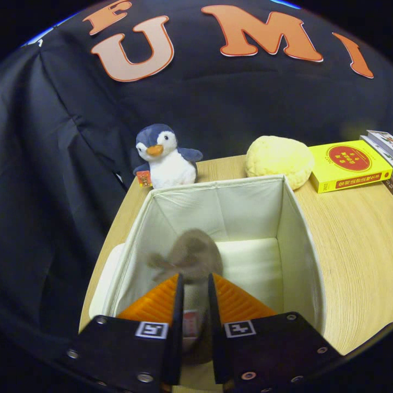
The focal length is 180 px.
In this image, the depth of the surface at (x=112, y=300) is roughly 13.5 cm.
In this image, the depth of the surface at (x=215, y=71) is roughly 42.4 cm.
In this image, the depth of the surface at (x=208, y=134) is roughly 61.6 cm.
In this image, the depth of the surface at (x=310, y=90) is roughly 39.6 cm.
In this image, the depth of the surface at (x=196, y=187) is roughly 24.4 cm.
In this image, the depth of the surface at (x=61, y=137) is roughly 56.2 cm.
